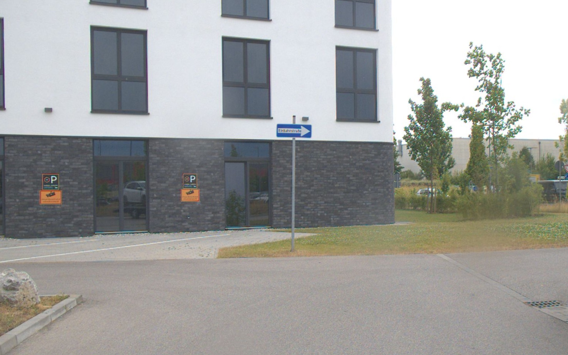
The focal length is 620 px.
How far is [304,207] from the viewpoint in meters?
21.6

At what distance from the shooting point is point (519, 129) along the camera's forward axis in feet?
84.2

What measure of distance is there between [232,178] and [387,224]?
5.77 m

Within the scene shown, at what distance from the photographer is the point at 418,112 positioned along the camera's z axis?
3165 centimetres

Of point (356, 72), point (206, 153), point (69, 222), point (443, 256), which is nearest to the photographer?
point (443, 256)

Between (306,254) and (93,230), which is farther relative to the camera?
(93,230)

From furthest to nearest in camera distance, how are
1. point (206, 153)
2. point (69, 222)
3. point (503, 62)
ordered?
point (503, 62)
point (206, 153)
point (69, 222)

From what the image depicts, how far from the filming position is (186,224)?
20241 millimetres

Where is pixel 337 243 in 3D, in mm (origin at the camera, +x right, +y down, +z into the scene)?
(1367, 1595, 15680)

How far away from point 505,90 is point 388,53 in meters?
5.58

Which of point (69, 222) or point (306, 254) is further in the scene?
point (69, 222)

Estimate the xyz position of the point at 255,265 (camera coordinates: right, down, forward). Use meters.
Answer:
(-0.53, 1.59, 11.77)

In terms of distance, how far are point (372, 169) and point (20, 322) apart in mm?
16937

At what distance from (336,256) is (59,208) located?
32.0 ft

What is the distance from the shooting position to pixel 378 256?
42.8ft

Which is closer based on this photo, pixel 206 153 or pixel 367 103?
pixel 206 153

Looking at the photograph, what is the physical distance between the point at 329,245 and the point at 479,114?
12.1 meters

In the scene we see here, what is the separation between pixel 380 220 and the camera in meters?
22.6

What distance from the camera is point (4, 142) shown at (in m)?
18.4

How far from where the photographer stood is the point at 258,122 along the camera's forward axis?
21.1m

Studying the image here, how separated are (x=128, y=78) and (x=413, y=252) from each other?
432 inches

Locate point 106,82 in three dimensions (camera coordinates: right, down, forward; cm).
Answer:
(-554, -284, 1985)

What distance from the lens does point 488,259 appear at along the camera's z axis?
40.2 feet
